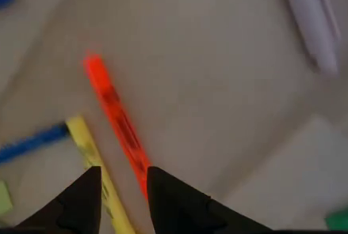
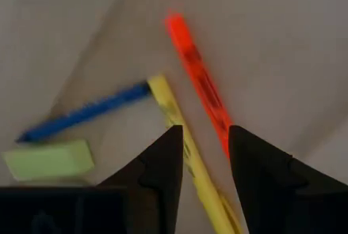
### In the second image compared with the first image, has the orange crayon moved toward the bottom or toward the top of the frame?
toward the top

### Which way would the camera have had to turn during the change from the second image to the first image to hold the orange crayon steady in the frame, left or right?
left

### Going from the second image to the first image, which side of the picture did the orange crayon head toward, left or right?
left

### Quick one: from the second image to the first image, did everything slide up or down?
down

